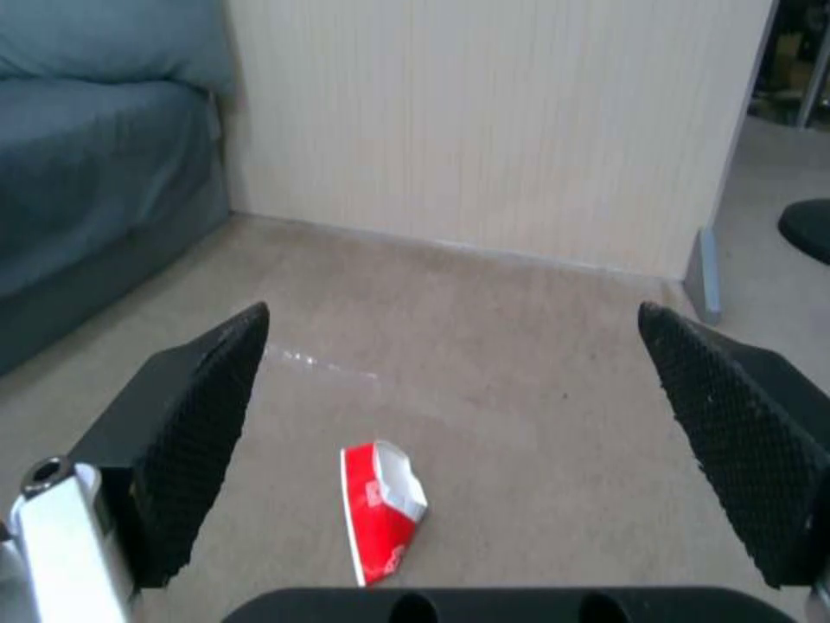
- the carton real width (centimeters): 10.6
